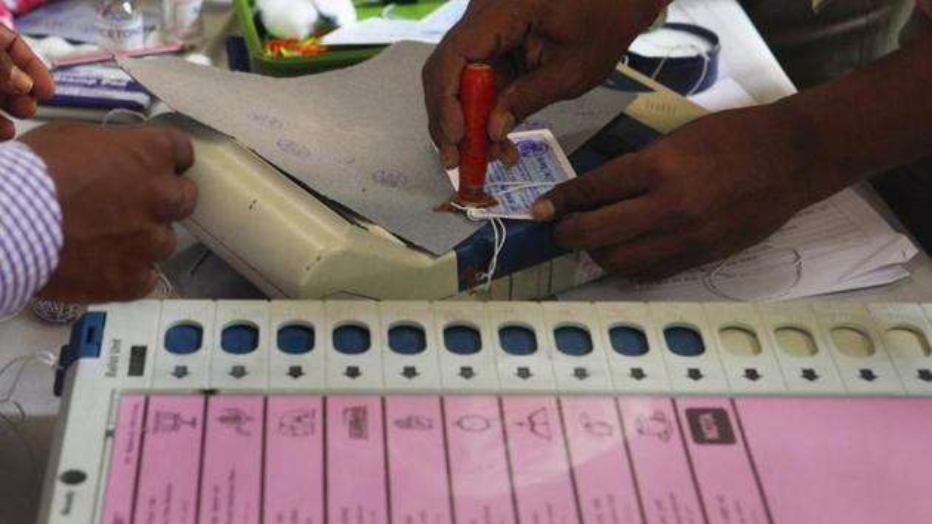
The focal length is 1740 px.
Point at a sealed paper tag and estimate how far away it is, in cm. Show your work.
Pixel: (522, 176)
Opposite edges: (469, 216), (559, 147)
Apparent span = sqrt((559 - 469)^2 + (216 - 147)^2) = 113 px
True span ≈ 6.5 cm
Distance = focal length * true span / apparent span = 1740 * 6.5 / 113 = 100.1 cm
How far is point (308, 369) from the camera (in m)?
0.831
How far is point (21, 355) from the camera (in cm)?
93.3
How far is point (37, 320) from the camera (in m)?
0.958
